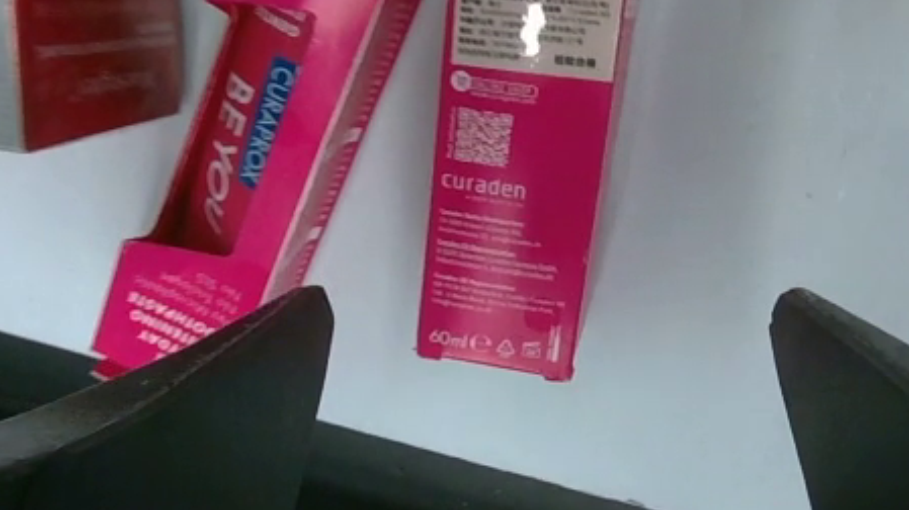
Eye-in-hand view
Operator: Can you tell me the distance from the gripper's fingers to the slanted pink carton at column 286, row 73?
Robot: That's about 8.1cm.
Operator: Can you tell how far the straight pink carton at column 543, row 33 is from the camera?
Robot: The straight pink carton at column 543, row 33 sits about 16.3cm away.
